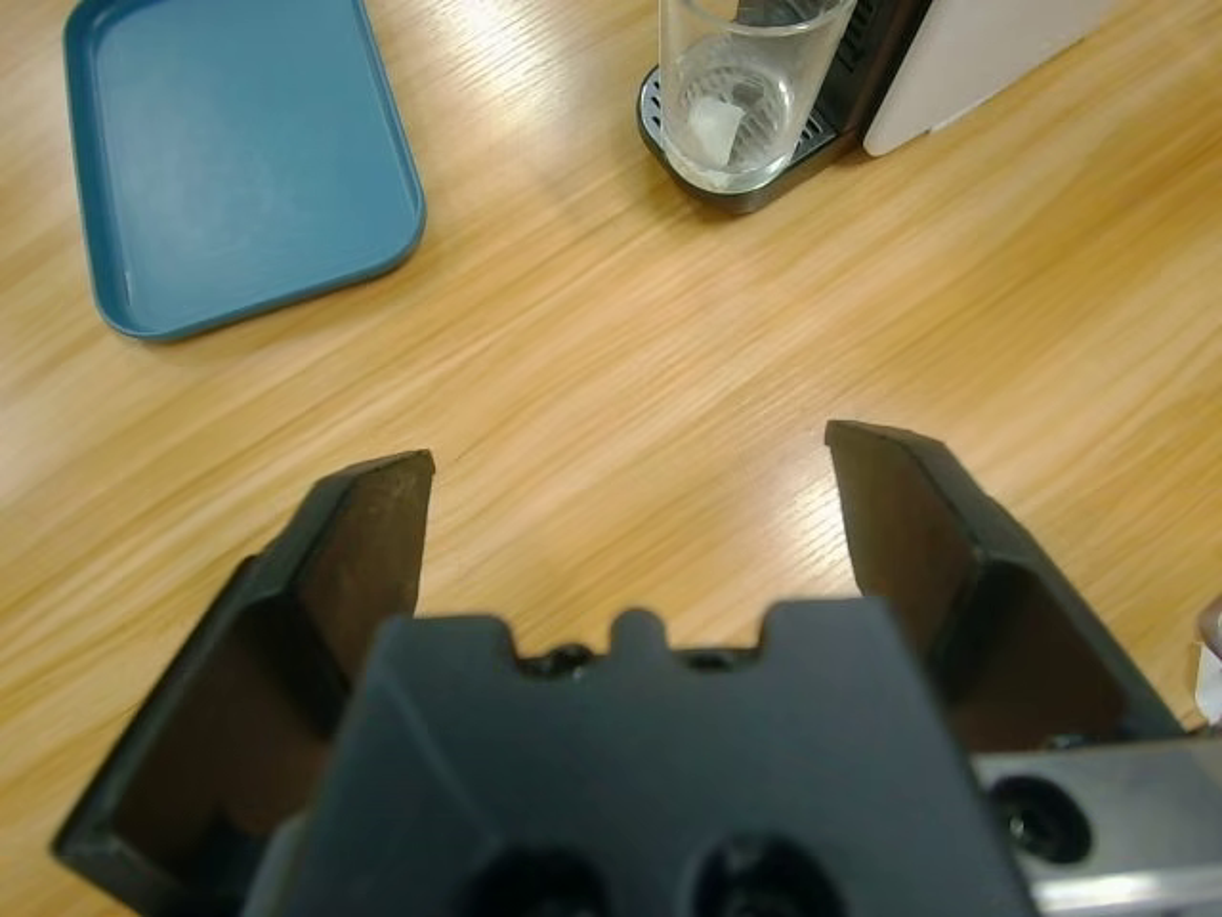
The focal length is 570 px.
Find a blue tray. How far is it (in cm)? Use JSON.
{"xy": [239, 155], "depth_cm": 29.8}
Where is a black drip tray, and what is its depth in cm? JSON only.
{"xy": [669, 161], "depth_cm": 27.2}
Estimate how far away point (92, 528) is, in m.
0.27
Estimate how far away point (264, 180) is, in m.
0.29
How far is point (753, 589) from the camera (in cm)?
26.1
